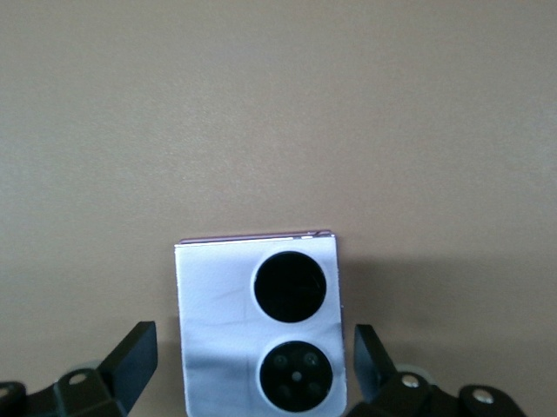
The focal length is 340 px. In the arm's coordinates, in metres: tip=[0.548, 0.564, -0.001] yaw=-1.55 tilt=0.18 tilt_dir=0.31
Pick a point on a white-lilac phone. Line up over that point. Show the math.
White-lilac phone: at (258, 326)
Spot straight below the gripper: (258, 332)
Error right in the image ≈ 0.003 m
Error up in the image ≈ 0.009 m
Image right, in the arm's axes = (cos(yaw), sin(yaw)) = (cos(-1.55), sin(-1.55)) = (0.021, -1.000)
Image up, in the arm's axes = (-sin(yaw), cos(yaw)) = (1.000, 0.021)
Move = error right × image right + error up × image up = 0.003 × (0.021, -1.000) + 0.009 × (1.000, 0.021) = (0.009, -0.003) m
Goal = tip + move = (0.548, 0.564) + (0.009, -0.003) = (0.557, 0.561) m
Length of the move = √(0.009² + (-0.003)²) = 0.009 m
Already lined up (within 0.02 m)? 0.009 < 0.02, so yes
